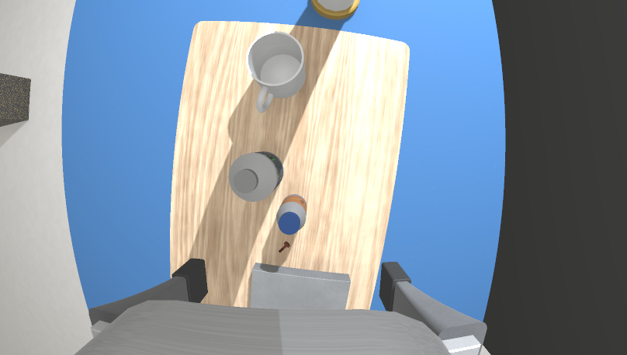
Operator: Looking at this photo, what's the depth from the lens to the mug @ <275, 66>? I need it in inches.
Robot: Close to 19.5 in.
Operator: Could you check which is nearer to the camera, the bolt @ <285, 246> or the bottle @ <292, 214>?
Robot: Pretty sure it's the bottle.
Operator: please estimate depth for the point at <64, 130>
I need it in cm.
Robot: The point at <64, 130> sits about 50.5 cm away.
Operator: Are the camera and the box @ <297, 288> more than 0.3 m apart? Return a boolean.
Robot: True
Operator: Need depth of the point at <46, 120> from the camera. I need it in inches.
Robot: 44.7 in, roughly.
